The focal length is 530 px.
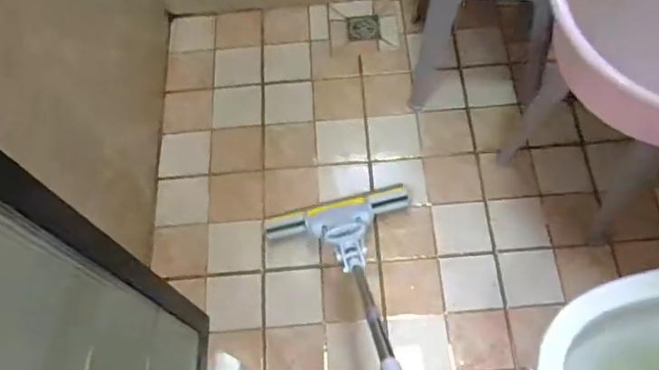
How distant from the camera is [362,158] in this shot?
149.3 centimetres

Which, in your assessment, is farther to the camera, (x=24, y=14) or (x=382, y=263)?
(x=382, y=263)

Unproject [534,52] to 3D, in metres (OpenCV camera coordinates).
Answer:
(0.522, -0.333, 1.355)

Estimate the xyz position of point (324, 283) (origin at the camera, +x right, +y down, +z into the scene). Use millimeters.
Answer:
(-10, 252, 1338)

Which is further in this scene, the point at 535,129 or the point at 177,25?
the point at 177,25

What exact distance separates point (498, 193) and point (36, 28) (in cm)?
113.0

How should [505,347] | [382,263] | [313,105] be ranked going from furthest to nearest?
[313,105]
[382,263]
[505,347]

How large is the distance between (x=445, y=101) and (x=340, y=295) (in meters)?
0.623

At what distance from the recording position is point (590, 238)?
1.276m

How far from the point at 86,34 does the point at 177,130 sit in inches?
17.21

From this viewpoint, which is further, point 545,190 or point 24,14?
point 545,190

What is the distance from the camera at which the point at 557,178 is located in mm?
1389

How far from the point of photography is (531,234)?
133.1 cm

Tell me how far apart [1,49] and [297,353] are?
84.8cm

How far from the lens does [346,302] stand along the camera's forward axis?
1337 millimetres

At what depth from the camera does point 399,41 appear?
167.2 centimetres

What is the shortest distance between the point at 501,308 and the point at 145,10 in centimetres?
115.2

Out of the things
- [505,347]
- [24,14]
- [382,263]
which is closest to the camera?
[24,14]

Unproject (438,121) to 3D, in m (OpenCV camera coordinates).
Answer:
(0.312, -0.178, 1.513)

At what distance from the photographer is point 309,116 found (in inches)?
62.29

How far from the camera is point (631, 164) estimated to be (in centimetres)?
126.8

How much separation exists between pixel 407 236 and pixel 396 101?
1.459ft

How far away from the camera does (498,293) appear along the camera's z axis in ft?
4.163
